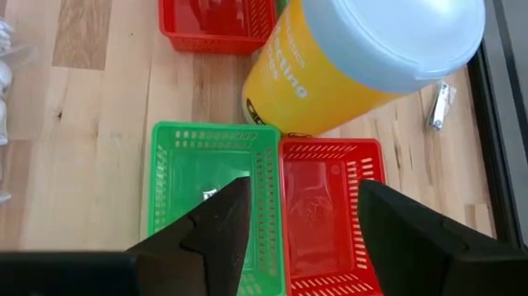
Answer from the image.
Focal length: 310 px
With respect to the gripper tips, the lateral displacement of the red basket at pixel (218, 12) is 77 millimeters left.
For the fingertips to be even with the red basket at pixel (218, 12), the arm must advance 295 millimeters.
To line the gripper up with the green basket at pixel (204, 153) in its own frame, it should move 84 millimeters left and 76 millimeters down.
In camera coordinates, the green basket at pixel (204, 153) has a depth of 324 millimeters.
